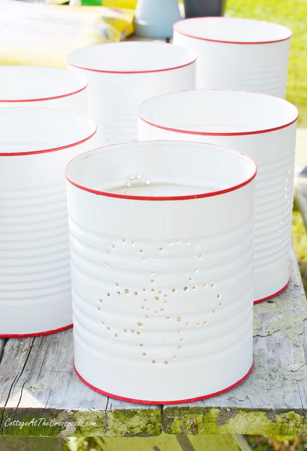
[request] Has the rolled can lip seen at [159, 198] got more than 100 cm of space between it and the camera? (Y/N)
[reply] N
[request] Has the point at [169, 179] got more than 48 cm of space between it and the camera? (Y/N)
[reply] Y
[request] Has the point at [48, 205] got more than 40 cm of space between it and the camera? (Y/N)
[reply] Y
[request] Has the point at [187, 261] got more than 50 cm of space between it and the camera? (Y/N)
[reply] Y
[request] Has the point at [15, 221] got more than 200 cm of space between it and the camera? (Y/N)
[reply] N
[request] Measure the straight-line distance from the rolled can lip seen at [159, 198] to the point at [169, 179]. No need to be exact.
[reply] 6 in
